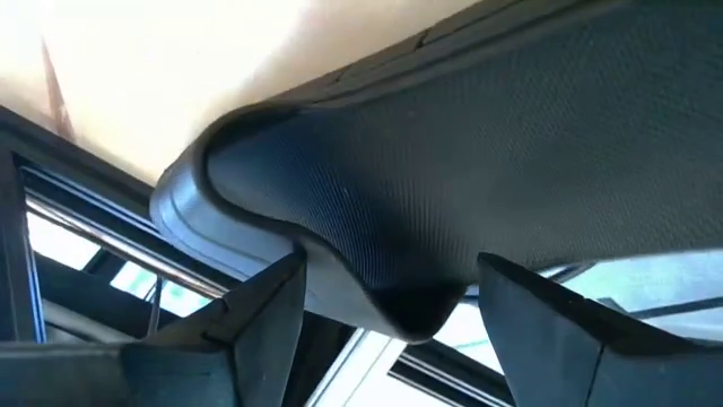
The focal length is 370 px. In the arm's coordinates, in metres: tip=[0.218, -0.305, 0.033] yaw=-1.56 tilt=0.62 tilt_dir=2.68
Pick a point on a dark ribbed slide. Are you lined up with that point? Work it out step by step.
Dark ribbed slide: pixel (475, 180)
Going straight down, the gripper lands at: (415, 211)
Offset right in the image ≈ 0.015 m
Offset up in the image ≈ 0.016 m
Image right, in the arm's axes = (cos(yaw), sin(yaw)) = (cos(-1.56), sin(-1.56)) = (0.011, -1.000)
Image up, in the arm's axes = (-sin(yaw), cos(yaw)) = (1.000, 0.011)
Move = offset right × image right + offset up × image up = 0.015 × (0.011, -1.000) + 0.016 × (1.000, 0.011) = (0.016, -0.015) m
Target = tip + move = (0.218, -0.305) + (0.016, -0.015) = (0.234, -0.320) m
Length of the move = √(0.016² + (-0.015)²) = 0.022 m
Lined up (within 0.02 m)? 0.022 ≥ 0.02, so no
